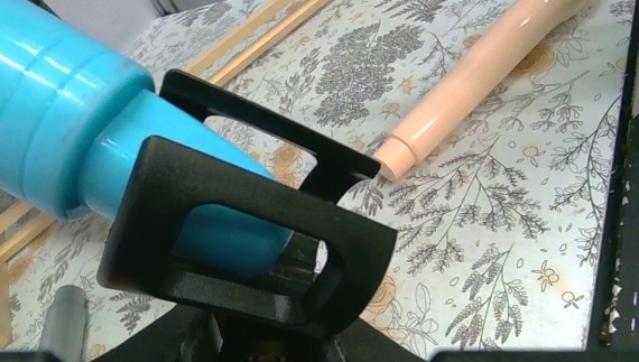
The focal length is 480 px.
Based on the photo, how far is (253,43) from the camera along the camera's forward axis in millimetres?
575

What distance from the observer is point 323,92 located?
476 millimetres

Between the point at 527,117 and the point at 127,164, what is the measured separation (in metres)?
0.329

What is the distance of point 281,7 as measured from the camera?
563mm

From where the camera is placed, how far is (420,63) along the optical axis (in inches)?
17.47

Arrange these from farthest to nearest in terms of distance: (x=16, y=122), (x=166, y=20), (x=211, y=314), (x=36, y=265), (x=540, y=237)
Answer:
1. (x=166, y=20)
2. (x=36, y=265)
3. (x=540, y=237)
4. (x=211, y=314)
5. (x=16, y=122)

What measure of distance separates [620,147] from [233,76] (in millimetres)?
398

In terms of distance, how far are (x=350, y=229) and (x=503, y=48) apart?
33.1cm

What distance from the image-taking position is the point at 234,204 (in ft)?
0.236

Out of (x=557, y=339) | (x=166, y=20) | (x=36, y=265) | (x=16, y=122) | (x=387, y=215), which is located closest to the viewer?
(x=16, y=122)

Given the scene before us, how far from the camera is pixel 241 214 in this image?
0.277 ft

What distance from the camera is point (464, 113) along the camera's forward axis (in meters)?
0.360

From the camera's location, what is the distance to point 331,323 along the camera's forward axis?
8.7 centimetres

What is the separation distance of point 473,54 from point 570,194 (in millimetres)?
129

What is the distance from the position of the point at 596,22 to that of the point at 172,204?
412mm

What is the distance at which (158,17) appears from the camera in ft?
2.949

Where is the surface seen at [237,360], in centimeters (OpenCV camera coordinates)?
(-1.9, 4.1, 10.5)

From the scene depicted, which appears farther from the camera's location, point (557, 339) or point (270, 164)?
point (270, 164)

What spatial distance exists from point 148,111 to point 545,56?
372mm

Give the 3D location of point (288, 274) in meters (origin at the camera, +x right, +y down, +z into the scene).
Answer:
(-0.006, 0.018, 0.094)

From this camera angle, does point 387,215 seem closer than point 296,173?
Yes

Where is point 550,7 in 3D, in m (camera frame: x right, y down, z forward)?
(0.167, -0.126, 0.377)

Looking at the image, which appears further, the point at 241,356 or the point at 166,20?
the point at 166,20
